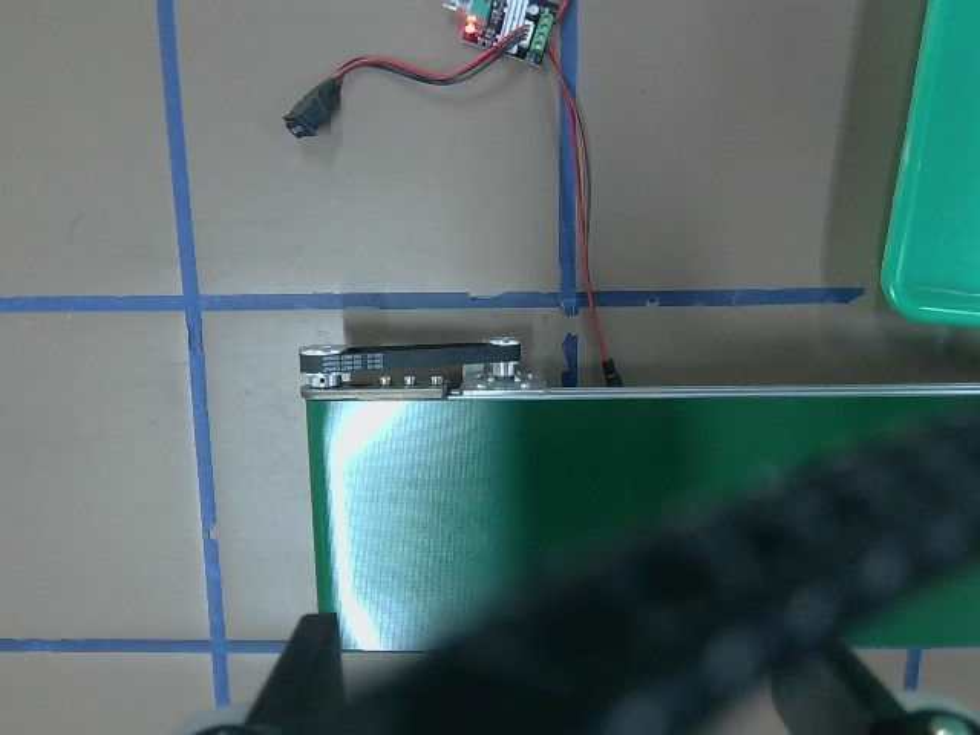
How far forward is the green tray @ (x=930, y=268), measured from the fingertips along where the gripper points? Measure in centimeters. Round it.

29 cm

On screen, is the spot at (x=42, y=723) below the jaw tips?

yes

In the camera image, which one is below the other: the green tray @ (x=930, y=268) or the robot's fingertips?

the robot's fingertips

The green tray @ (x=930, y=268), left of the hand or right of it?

right

